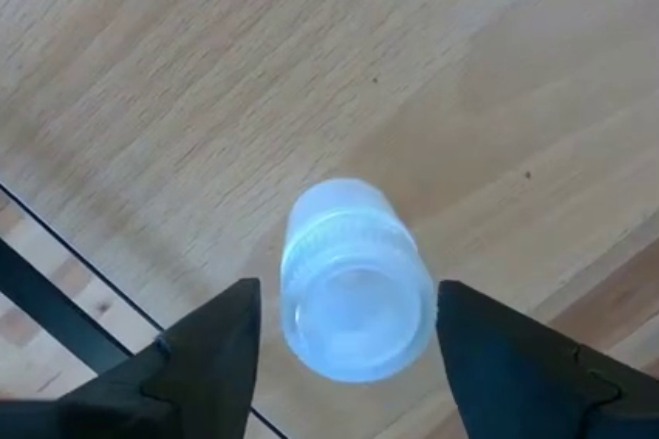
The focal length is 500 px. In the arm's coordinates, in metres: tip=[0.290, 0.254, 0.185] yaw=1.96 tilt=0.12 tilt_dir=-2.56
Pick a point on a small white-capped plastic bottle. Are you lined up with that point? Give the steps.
Small white-capped plastic bottle: pixel (359, 291)
Spot straight below the gripper: (358, 305)
Error right in the picture ≈ -0.001 m
Error up in the picture ≈ 0.005 m
Picture right, in the arm's axes = (cos(yaw), sin(yaw)) = (cos(1.96), sin(1.96)) = (-0.379, 0.925)
Picture up, in the arm's axes = (-sin(yaw), cos(yaw)) = (-0.925, -0.379)
Move = error right × picture right + error up × picture up = -0.001 × (-0.379, 0.925) + 0.005 × (-0.925, -0.379) = (-0.004, -0.003) m
New position = tip + move = (0.290, 0.254) + (-0.004, -0.003) = (0.286, 0.251) m
Distance to move = √((-0.004)² + (-0.003)²) = 0.005 m
Lined up (within 0.02 m)? 0.005 < 0.02, so yes
